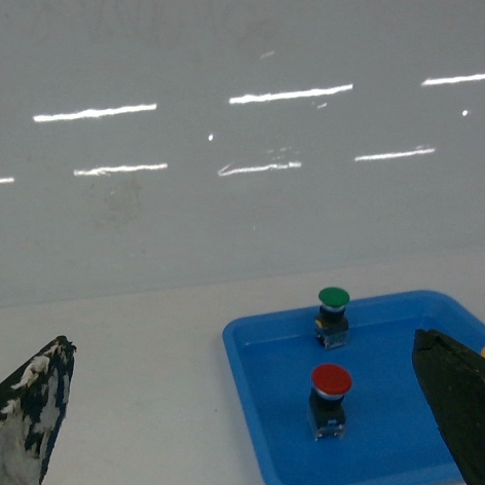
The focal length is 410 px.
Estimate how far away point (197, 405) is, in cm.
47.5
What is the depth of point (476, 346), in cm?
50.9
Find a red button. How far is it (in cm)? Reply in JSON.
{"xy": [332, 381], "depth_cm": 39.3}
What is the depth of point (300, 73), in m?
0.666
